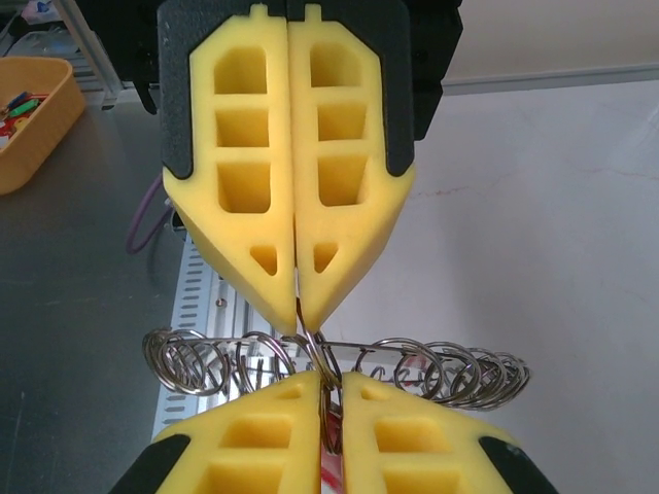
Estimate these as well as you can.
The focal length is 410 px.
Operator: Calculate the distance from point (x=80, y=443) to the yellow bin at (x=35, y=116). A rough figure will do.
Robot: around 438 millimetres
Operator: Calculate the distance from point (x=59, y=404) to point (x=620, y=307). A rough figure will do.
Robot: around 577 millimetres
Operator: Calculate the distance from point (x=529, y=109) to point (x=76, y=57). A rough figure will do.
Robot: around 795 millimetres
Operator: Calculate the distance from point (x=146, y=374) to point (x=299, y=430). A rough figure will do.
Robot: around 396 millimetres
Operator: At what distance from the camera does point (x=146, y=374) appear? A rough figure will do.
Robot: around 406 millimetres
